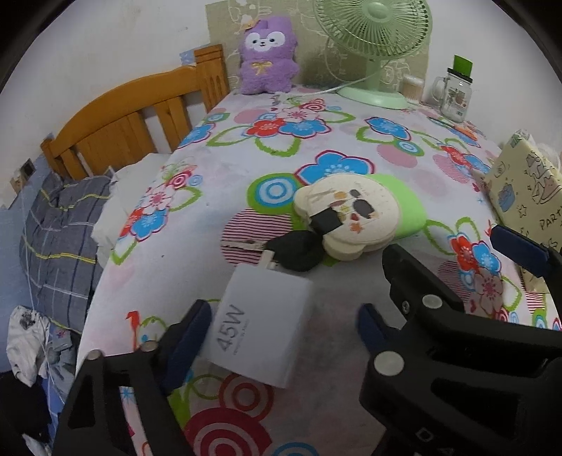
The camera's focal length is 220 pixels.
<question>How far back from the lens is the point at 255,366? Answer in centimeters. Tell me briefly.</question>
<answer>The estimated depth of the point at 255,366 from the camera is 8.4 centimeters.</answer>
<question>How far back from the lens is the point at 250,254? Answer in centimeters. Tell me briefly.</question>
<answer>The estimated depth of the point at 250,254 from the camera is 15.0 centimeters.</answer>
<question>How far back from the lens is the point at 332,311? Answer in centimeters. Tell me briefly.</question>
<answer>The estimated depth of the point at 332,311 from the camera is 12.3 centimeters.</answer>
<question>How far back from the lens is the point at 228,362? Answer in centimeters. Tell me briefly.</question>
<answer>The estimated depth of the point at 228,362 from the camera is 8.5 centimeters.</answer>
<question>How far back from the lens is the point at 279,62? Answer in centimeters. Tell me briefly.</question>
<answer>The estimated depth of the point at 279,62 from the camera is 34.1 centimeters.</answer>
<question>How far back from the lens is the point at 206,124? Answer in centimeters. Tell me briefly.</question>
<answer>The estimated depth of the point at 206,124 from the camera is 30.7 centimeters.</answer>
